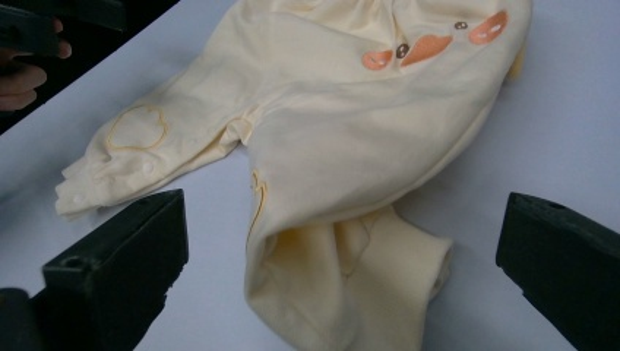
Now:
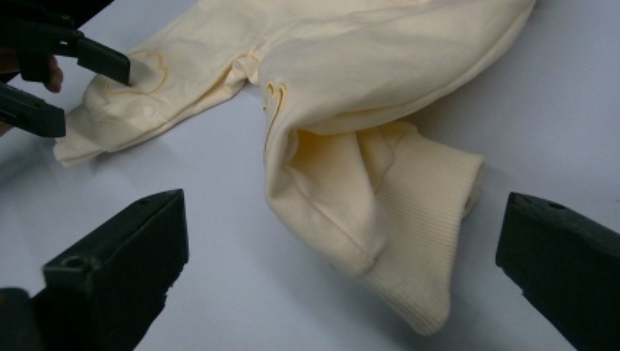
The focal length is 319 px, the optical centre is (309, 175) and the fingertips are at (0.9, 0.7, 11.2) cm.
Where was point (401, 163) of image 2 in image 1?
[375, 244]
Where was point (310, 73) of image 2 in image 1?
[289, 173]
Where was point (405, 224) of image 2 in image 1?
[377, 306]
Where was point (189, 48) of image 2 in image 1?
[188, 104]
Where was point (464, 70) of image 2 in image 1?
[429, 168]
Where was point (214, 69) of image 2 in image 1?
[210, 129]
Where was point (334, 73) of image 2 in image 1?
[309, 175]
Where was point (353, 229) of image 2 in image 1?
[323, 325]
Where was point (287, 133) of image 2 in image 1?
[264, 240]
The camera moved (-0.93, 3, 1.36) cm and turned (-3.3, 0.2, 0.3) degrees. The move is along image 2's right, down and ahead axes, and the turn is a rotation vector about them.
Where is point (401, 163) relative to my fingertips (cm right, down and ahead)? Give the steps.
Same point in image 1: (375, 244)
Lens distortion: small
Corrected for the turn = (375, 244) rotated by (3.3, -0.2, -0.3) degrees = (373, 225)
Shift in y = 225 - 163 = 62 px
Pixels from centre = 225 - 175 = 50 px
Depth = (focal length · move down - pixels from centre · move ahead) / shift = (319 · 3 - 50 · 1.36) / 62 = (957 - 68) / 62 = 889 / 62 = 14.3 cm
Right of the camera = (x - centre x) · depth / focal length = (401 - 309) · 14.3 / 319 = 4.1 cm
Down from the camera = (y - centre y) · depth / focal length = (163 - 175) · 14.3 / 319 = -0.5 cm
From the fingertips = (right, down, depth) - fingertips = (4.1, -0.5, 14.3) - (0.9, 0.7, 11.2) = (3.2, -1.2, 3.1) cm
Between the fingers? no
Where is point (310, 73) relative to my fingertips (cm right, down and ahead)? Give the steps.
Same point in image 1: (289, 173)
Lens distortion: small
Corrected for the turn = (289, 173) rotated by (3.3, -0.2, -0.3) degrees = (288, 155)
Shift in y = 155 - 73 = 82 px
Pixels from centre = 155 - 175 = -20 px
Depth = (focal length · move down - pixels from centre · move ahead) / shift = (319 · 3 - (-20) · 1.36) / 82 = (957 - (-27.2)) / 82 = 984.2 / 82 = 12.0 cm
Right of the camera = (x - centre x) · depth / focal length = (310 - 309) · 12.0 / 319 = 0.0 cm
Down from the camera = (y - centre y) · depth / focal length = (73 - 175) · 12.0 / 319 = -3.8 cm
From the fingertips = (right, down, depth) - fingertips = (0.0, -3.8, 12.0) - (0.9, 0.7, 11.2) = (-0.9, -4.5, 0.8) cm
Between the fingers? no
